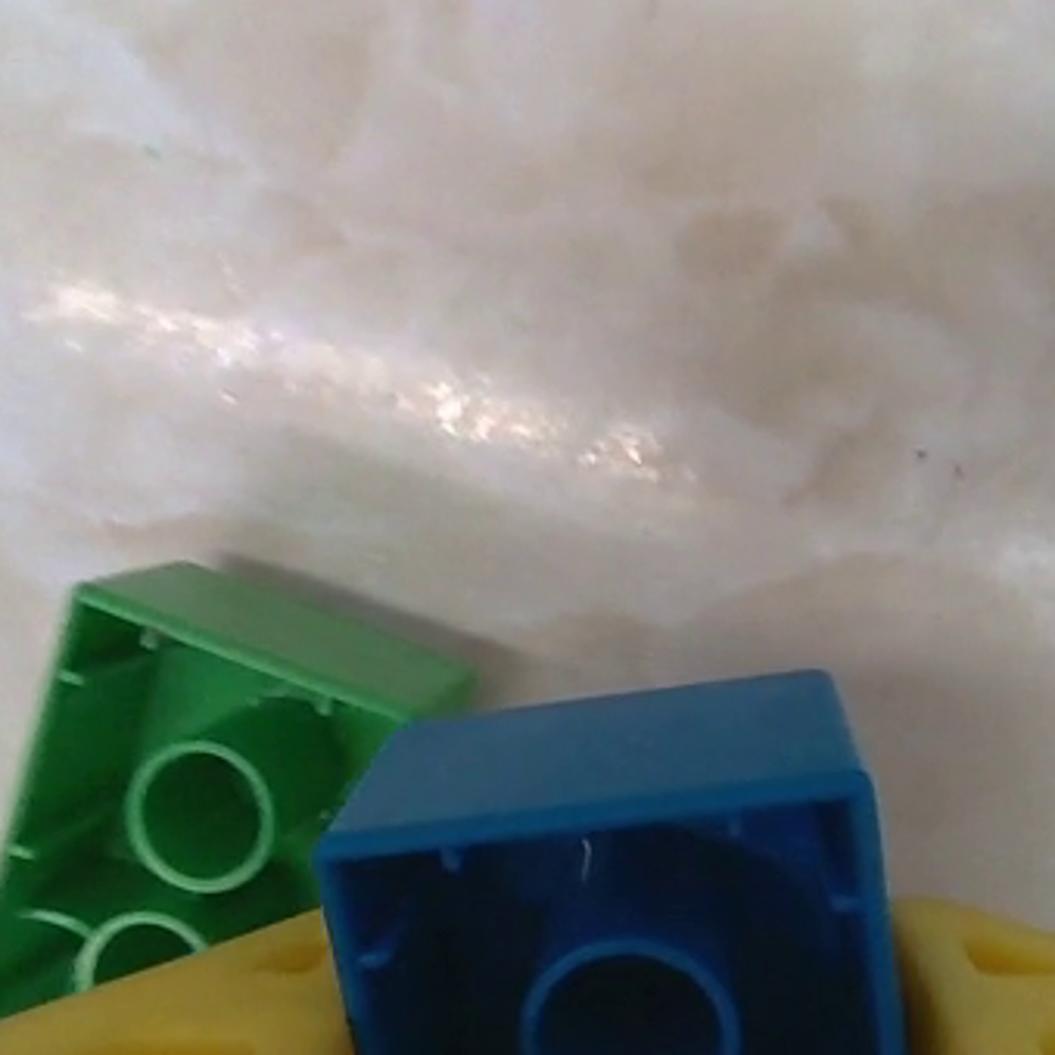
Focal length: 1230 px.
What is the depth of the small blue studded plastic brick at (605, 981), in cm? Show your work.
Actual size ≈ 3.2 cm
Endpoints: (349, 1013), (890, 946)
Apparent size = √((890 − 349)² + (1013 − 946)²) = 545 px
Distance = focal length × actual size / apparent size = 1230 × 3.2 / 545 = 7.2 cm
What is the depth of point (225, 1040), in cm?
7.0
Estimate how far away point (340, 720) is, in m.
0.116
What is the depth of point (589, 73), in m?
0.116
